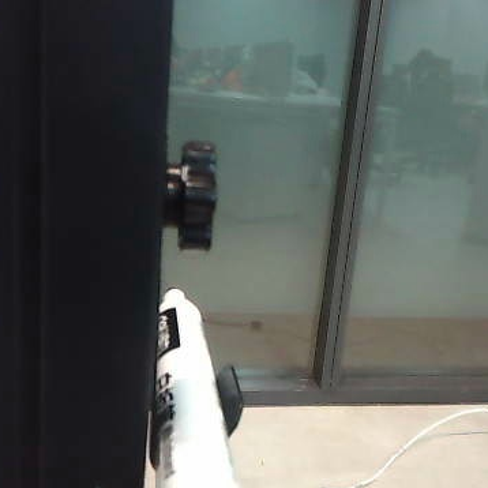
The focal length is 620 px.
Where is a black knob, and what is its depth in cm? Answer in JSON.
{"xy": [192, 191], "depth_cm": 11.7}
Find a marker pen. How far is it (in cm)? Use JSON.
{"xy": [192, 479], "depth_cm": 10.7}
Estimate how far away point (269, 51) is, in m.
1.469
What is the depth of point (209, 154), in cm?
11.9
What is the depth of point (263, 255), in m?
1.649
